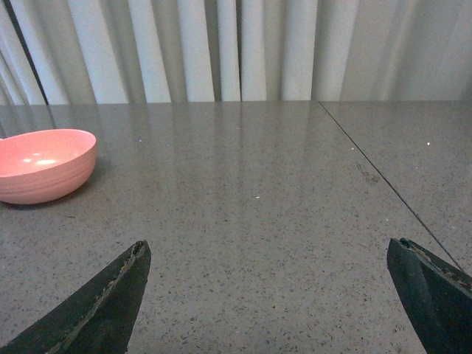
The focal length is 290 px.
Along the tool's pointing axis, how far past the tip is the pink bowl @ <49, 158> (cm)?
28.4 cm

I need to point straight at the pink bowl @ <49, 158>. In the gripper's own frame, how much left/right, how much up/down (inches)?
Left: 10.4 in, down: 4.1 in

